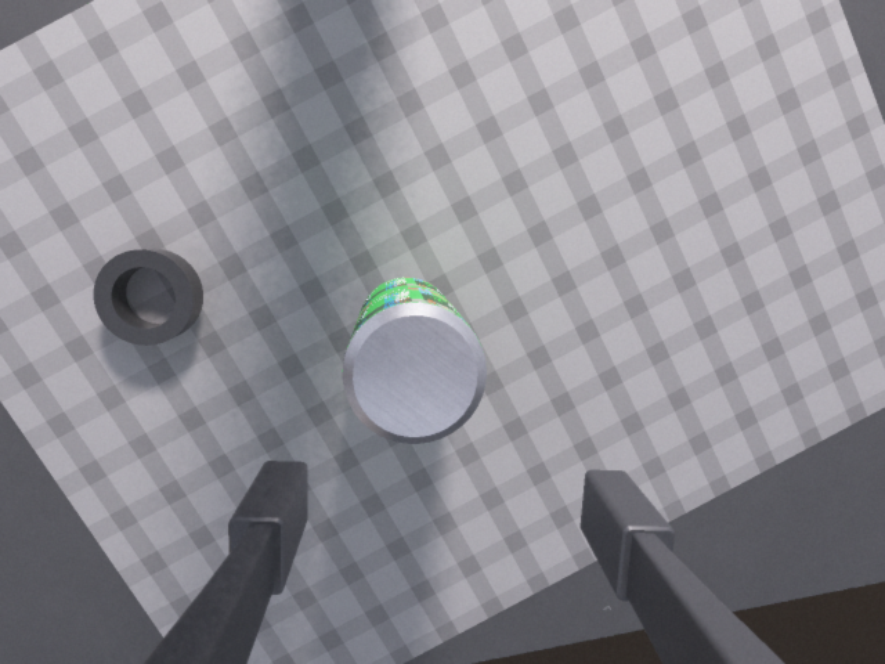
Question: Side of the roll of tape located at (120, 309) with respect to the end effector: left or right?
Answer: The answer is left.

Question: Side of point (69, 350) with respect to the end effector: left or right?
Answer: The answer is left.

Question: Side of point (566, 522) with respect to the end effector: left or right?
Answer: The answer is right.

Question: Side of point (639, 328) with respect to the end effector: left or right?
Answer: The answer is right.

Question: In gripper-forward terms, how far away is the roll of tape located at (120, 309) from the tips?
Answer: Looks like 8 inches.

